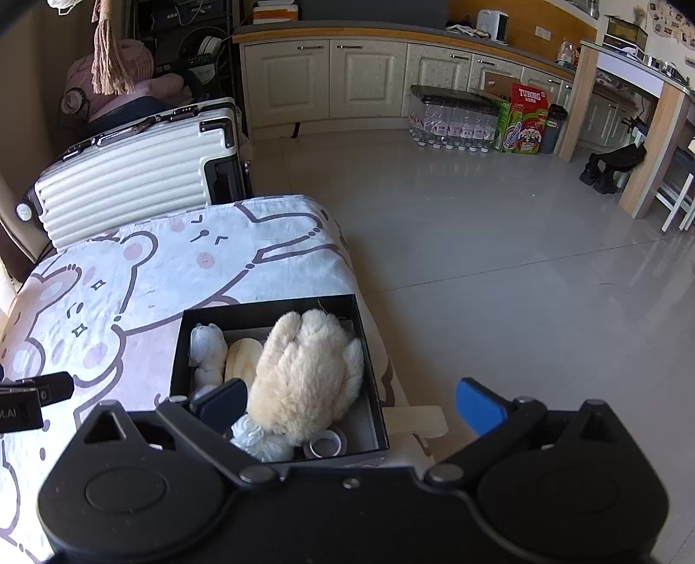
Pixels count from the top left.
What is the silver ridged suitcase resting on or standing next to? The bed
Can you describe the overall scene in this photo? A black gripper with blue fingertips is held over a bed with a cartoon-patterned cover, where an open box holds several items. A silver ridged suitcase stands at the far end of the bed. Beyond it is a shiny tiled floor leading to a kitchen with pale cabinets and packs of bottles.
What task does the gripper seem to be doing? Handling items in a box
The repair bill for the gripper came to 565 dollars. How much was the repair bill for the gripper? The repair bill was 565 dollars.
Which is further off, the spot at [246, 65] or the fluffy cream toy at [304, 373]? spot at [246, 65]
